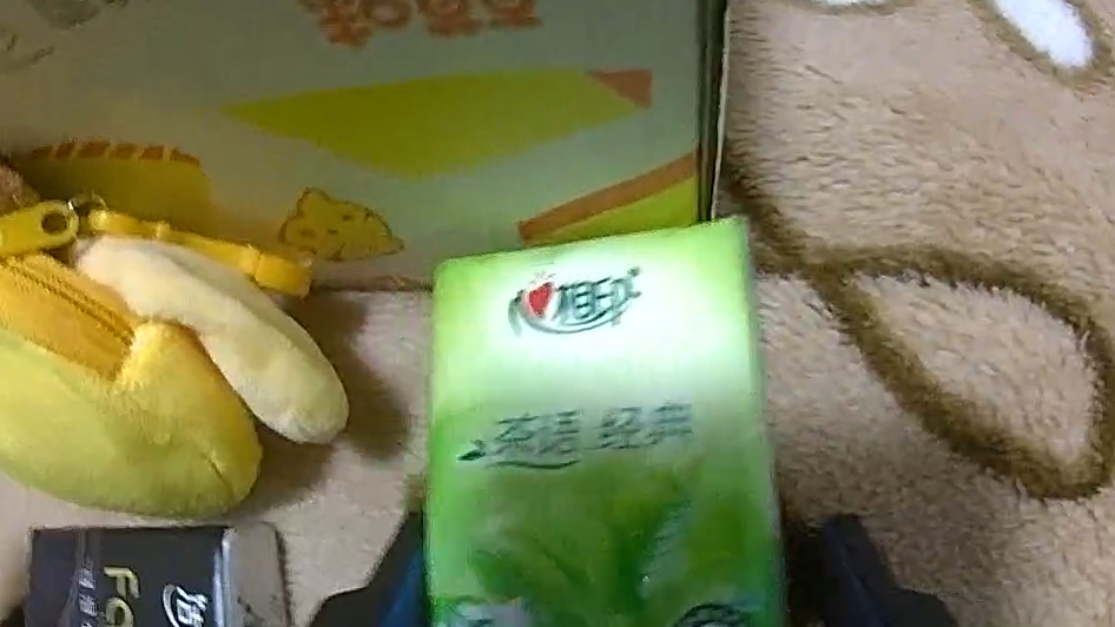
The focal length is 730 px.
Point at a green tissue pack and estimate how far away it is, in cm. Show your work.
Pixel: (601, 467)
Edges: (425, 490), (772, 462)
Size in pixels = sqrt((772 - 425)**2 + (490 - 462)**2) = 348 px
Physical size ~ 5.1 cm
Distance from the camera = focal length * physical size / size in pixels = 730 * 5.1 / 348 = 10.7 cm
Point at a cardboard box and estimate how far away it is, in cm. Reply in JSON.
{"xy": [354, 7], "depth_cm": 6.4}
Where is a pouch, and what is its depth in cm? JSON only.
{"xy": [83, 373], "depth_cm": 8.1}
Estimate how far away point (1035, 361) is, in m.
0.13
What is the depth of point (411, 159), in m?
0.09
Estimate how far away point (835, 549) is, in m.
0.10
